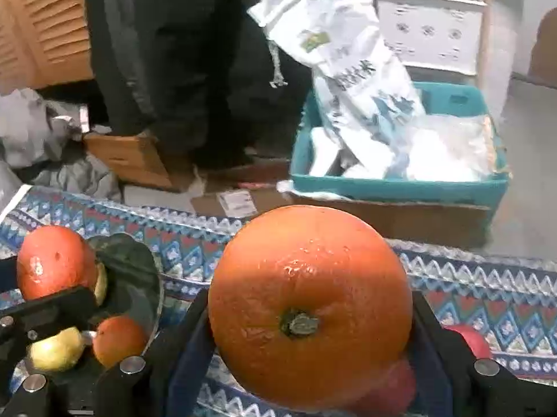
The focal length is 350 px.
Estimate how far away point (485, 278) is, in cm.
35.8
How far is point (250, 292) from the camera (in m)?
0.084
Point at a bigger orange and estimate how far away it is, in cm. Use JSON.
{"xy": [310, 294], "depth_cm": 8.0}
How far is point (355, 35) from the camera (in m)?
0.554
